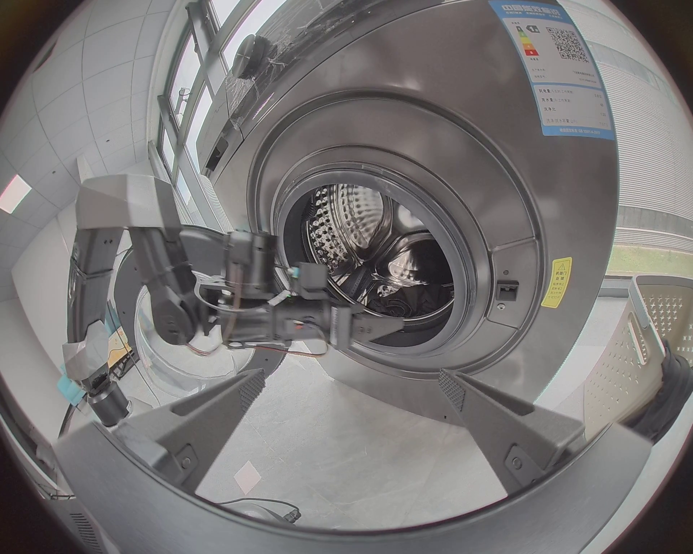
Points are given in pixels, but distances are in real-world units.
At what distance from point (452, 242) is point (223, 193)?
413 mm

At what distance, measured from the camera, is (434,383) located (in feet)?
1.00

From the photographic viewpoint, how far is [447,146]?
0.12m

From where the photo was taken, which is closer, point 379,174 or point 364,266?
point 379,174

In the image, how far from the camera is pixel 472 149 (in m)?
0.11

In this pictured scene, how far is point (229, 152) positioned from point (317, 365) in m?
0.77

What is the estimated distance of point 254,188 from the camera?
0.27 metres

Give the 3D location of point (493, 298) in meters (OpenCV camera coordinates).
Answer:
(0.155, 0.023, 0.166)

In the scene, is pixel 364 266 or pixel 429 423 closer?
pixel 429 423

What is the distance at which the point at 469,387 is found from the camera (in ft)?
0.23

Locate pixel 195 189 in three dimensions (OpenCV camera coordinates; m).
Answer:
(-1.926, -1.125, 1.857)

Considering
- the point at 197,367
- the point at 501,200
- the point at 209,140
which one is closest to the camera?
the point at 501,200

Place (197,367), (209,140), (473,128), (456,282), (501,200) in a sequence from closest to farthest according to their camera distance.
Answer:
(473,128), (501,200), (456,282), (209,140), (197,367)

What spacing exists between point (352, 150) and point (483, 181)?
4.78 inches

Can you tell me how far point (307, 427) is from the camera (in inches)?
20.30

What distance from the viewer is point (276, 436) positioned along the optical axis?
1.661 feet

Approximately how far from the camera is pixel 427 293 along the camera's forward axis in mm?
426

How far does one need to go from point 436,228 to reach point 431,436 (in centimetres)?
53.9

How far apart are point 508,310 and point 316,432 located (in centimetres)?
63.1

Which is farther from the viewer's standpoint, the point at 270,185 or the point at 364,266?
the point at 364,266

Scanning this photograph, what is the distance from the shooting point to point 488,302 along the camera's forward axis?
172mm

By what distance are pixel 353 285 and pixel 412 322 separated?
21.9 cm

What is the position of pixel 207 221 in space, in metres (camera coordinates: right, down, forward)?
(-1.785, -0.709, 2.023)
